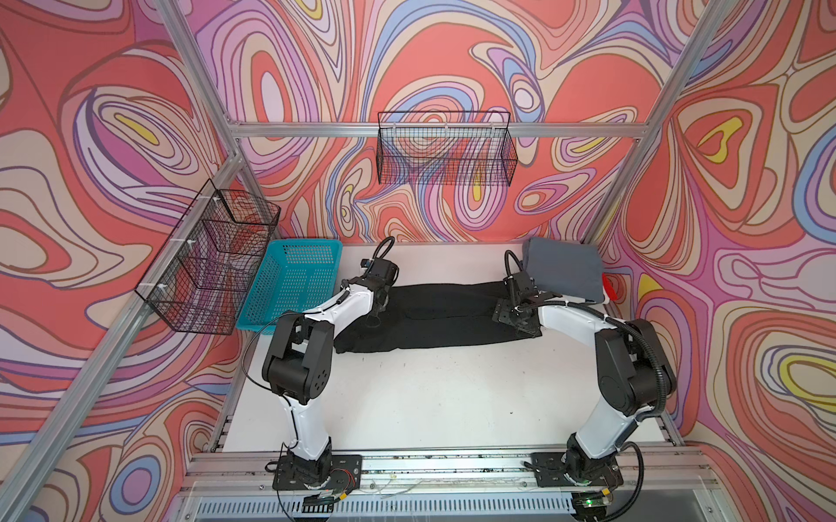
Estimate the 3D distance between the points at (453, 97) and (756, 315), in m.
0.863
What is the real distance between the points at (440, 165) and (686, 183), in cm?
66.7
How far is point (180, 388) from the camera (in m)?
0.743
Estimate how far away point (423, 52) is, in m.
0.813
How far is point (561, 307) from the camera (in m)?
0.648
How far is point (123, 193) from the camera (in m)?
0.606
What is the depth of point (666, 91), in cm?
85.4
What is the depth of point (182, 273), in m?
0.710
